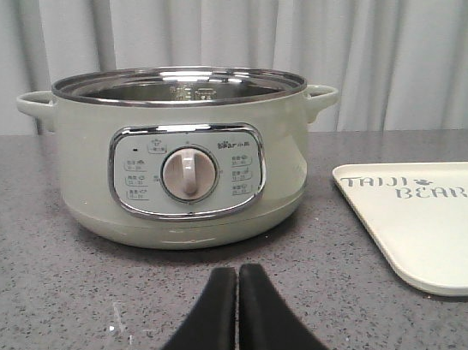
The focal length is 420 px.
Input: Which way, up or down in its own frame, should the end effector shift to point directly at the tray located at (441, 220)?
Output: Go down.
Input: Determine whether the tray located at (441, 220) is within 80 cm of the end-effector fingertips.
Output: Yes
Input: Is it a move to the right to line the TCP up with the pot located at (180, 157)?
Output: No
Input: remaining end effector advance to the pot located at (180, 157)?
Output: The pot located at (180, 157): 19.6 cm.
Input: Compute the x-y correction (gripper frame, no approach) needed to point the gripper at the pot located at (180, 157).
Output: Go 3.6 cm to the left and 2.2 cm down.
